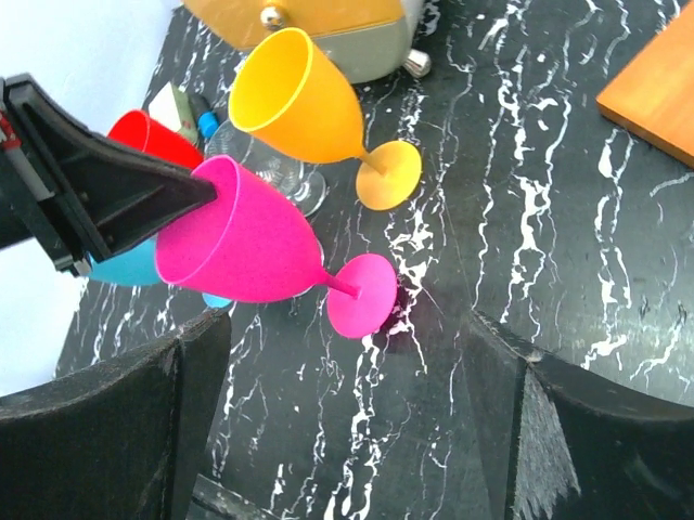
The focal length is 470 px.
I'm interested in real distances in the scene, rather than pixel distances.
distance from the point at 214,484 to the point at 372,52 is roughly 45.8 centimeters
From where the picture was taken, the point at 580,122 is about 36.8 centimeters away.
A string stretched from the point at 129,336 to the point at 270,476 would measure 32.6 centimeters.
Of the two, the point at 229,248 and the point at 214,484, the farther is the point at 214,484.
